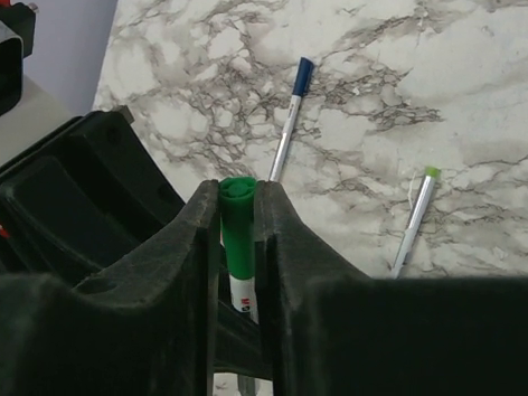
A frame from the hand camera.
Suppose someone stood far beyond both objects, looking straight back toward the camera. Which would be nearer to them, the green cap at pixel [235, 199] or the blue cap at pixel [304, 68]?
the blue cap
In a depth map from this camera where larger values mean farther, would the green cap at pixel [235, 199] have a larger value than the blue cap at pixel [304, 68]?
no
